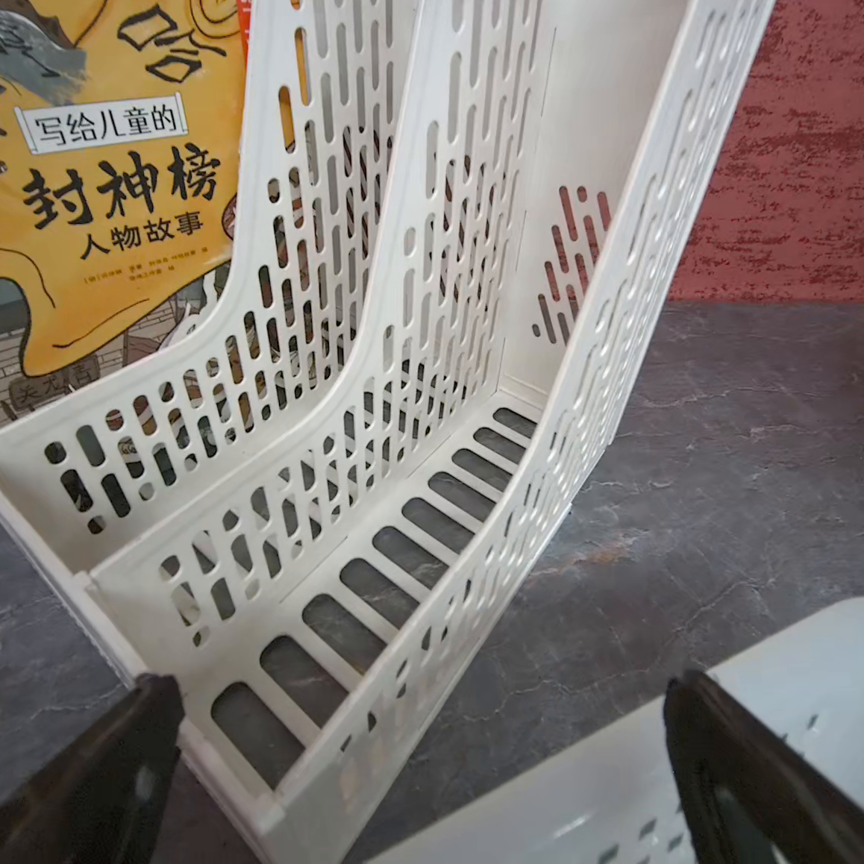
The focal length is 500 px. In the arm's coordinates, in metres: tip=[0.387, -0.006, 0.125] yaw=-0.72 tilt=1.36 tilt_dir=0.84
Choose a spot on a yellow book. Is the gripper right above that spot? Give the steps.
Yellow book: pixel (36, 185)
Spot straight below the gripper: (406, 861)
Error right in the picture ≈ -0.145 m
Error up in the picture ≈ 0.151 m
Picture right, in the arm's axes = (cos(yaw), sin(yaw)) = (cos(-0.72), sin(-0.72)) = (0.752, -0.659)
Picture up, in the arm's axes = (-sin(yaw), cos(yaw)) = (0.659, 0.752)
Move = error right × picture right + error up × picture up = -0.145 × (0.752, -0.659) + 0.151 × (0.659, 0.752) = (-0.010, 0.209) m
Target = tip + move = (0.387, -0.006) + (-0.010, 0.209) = (0.377, 0.203) m
Length of the move = √((-0.010)² + 0.209²) = 0.209 m
Lined up (within 0.02 m)? 0.209 ≥ 0.02, so no
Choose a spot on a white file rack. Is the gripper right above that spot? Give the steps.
White file rack: pixel (409, 471)
Spot straight below the gripper: (406, 861)
Error right in the picture ≈ -0.002 m
Error up in the picture ≈ 0.159 m
Picture right, in the arm's axes = (cos(yaw), sin(yaw)) = (cos(-0.72), sin(-0.72)) = (0.752, -0.659)
Picture up, in the arm's axes = (-sin(yaw), cos(yaw)) = (0.659, 0.752)
Move = error right × picture right + error up × picture up = -0.002 × (0.752, -0.659) + 0.159 × (0.659, 0.752) = (0.103, 0.121) m
Target = tip + move = (0.387, -0.006) + (0.103, 0.121) = (0.490, 0.115) m
Length of the move = √(0.103² + 0.121²) = 0.159 m
Lined up (within 0.02 m)? 0.159 ≥ 0.02, so no
